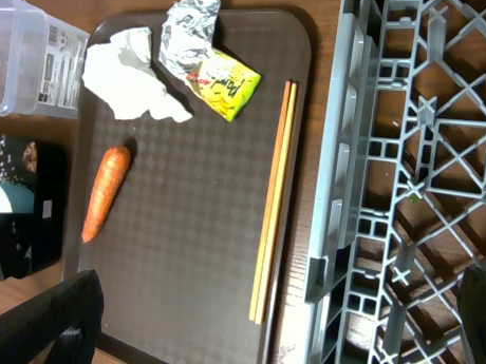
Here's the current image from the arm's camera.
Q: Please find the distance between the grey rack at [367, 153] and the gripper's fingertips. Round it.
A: Close to 8 in.
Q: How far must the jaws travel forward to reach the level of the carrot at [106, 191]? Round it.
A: I'd say 11 in.
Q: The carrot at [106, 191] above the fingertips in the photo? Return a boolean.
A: True.
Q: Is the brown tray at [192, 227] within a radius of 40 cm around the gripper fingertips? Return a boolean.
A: True
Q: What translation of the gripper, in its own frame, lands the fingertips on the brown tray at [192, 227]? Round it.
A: Go 4 in to the left, 6 in down and 10 in forward.
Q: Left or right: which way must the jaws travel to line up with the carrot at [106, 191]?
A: From what I can see, left.
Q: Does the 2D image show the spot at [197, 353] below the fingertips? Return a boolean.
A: True.
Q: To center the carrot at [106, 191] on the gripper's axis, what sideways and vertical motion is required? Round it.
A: The in-plane displacement from the gripper axis to the carrot at [106, 191] amounts to 8 in to the left and 5 in down.
